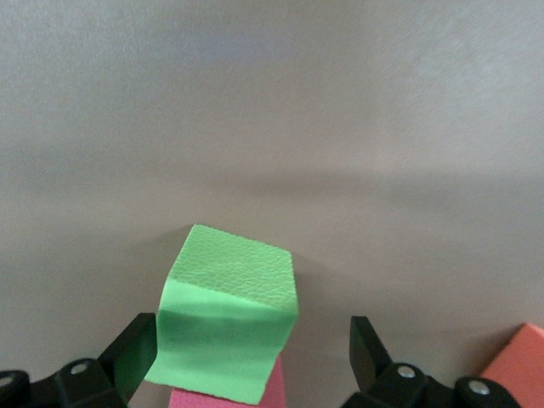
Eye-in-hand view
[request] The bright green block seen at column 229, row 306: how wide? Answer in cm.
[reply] 5.7 centimeters
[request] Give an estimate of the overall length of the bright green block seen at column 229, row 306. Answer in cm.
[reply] 8.1 centimeters
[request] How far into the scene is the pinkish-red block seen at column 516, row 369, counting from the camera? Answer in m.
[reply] 0.217 meters
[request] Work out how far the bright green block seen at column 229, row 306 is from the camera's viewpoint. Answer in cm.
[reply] 14.0 centimeters
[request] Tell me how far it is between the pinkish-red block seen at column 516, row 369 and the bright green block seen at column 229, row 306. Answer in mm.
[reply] 206 millimeters
